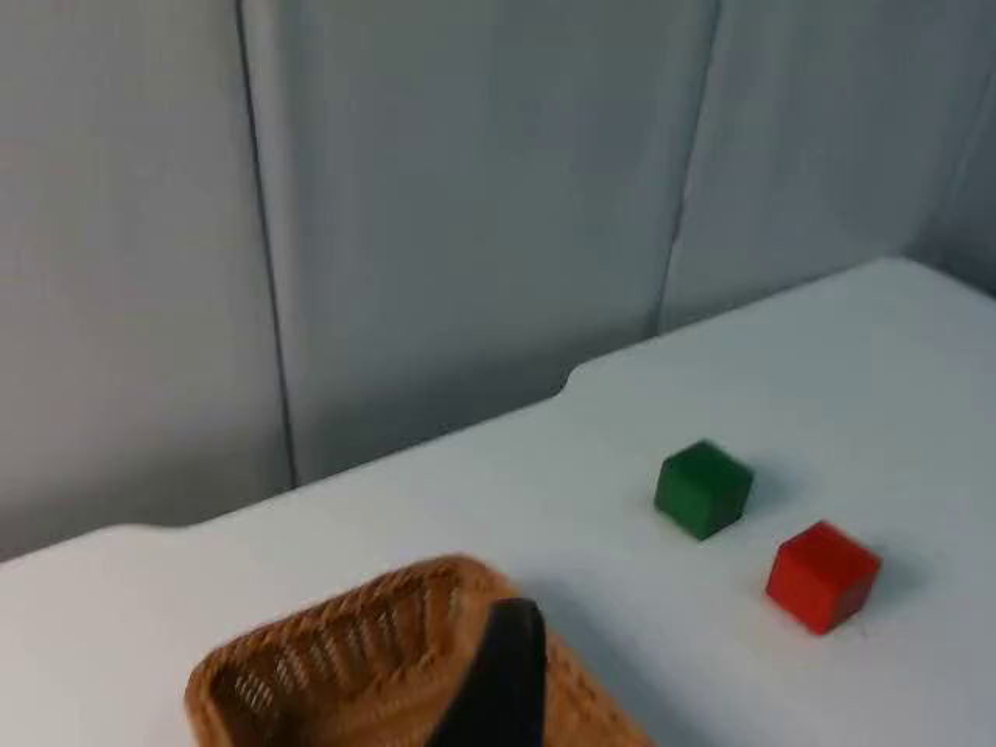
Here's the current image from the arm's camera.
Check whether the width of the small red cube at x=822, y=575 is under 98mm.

Yep.

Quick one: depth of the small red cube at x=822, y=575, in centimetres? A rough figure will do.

65cm.

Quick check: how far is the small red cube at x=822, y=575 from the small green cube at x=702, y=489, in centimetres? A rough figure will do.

11cm.

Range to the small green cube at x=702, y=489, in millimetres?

715mm.

